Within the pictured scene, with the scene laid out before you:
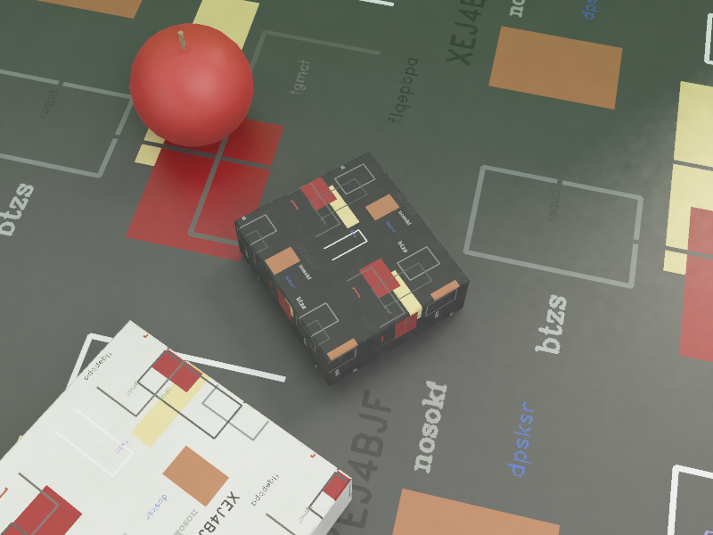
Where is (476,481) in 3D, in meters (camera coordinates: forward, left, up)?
(0.411, -0.052, -0.092)

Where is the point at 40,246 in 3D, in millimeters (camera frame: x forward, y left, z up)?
(464, 153, 10)

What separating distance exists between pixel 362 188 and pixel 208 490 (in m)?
0.16

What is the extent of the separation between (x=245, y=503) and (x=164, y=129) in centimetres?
18.9

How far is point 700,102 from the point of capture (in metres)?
0.51

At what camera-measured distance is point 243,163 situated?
0.49 m

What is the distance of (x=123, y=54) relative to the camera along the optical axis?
20.54 inches

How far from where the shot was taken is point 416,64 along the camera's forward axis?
52.1 centimetres

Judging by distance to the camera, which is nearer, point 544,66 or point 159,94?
point 159,94

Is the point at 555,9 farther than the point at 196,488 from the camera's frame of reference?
Yes

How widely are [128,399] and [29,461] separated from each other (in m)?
0.04

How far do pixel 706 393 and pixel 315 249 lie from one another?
0.618ft

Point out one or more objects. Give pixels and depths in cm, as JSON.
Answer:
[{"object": "box", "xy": [350, 267], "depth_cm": 42.7}]

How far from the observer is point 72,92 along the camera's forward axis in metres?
0.51

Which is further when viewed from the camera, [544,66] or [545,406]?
[544,66]

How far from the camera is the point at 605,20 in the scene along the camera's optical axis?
537 mm

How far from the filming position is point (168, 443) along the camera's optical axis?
0.38 m

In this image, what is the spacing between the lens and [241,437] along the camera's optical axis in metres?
0.39
